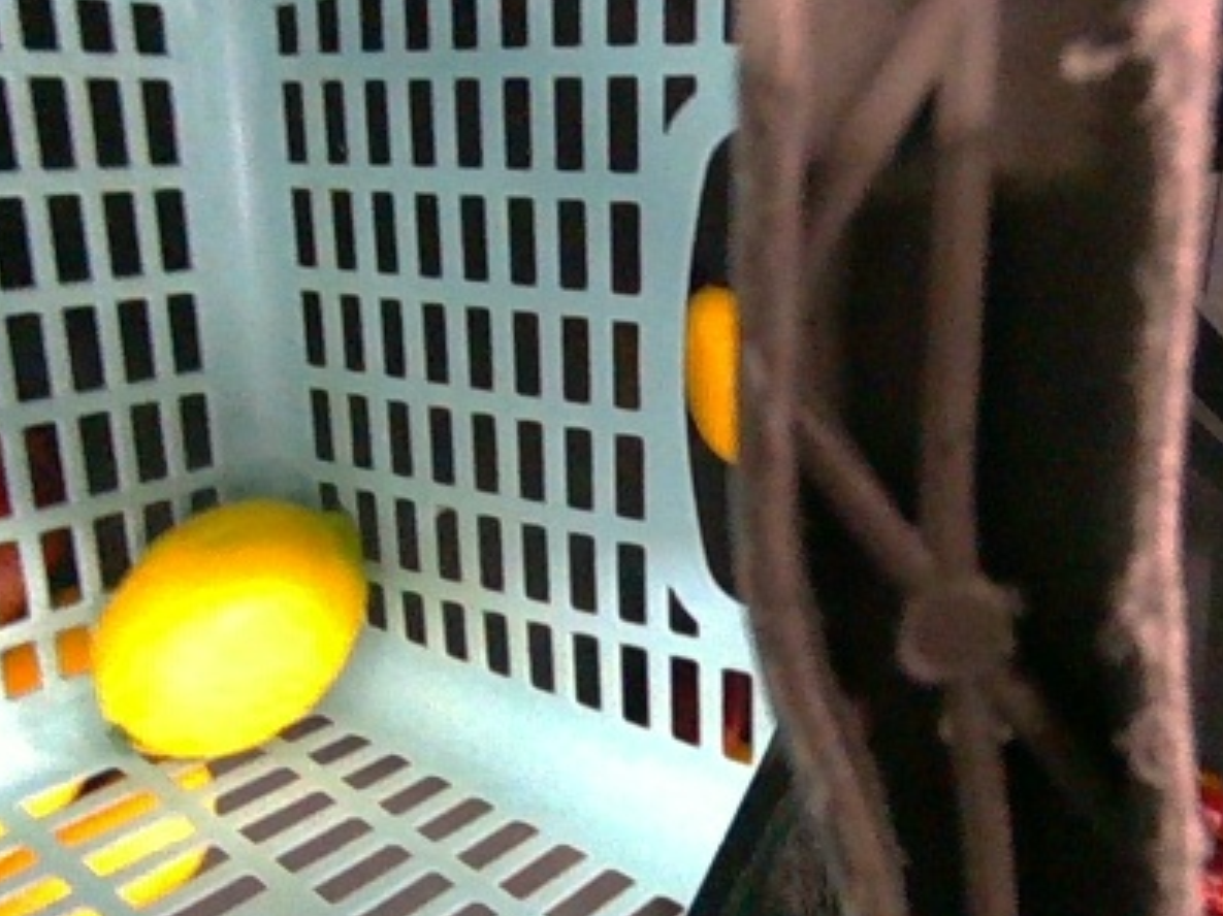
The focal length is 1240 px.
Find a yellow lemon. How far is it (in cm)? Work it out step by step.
Position in the image: (230, 626)
Endpoints: (138, 743), (324, 511)
Apparent size = sqrt((324 - 138)**2 + (743 - 511)**2) = 297 px
True size ~ 7.2 cm
Distance = focal length * true size / apparent size = 1240 * 7.2 / 297 = 30.1 cm
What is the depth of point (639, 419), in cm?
28.1
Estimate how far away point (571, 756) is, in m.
0.315
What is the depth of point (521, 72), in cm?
27.3
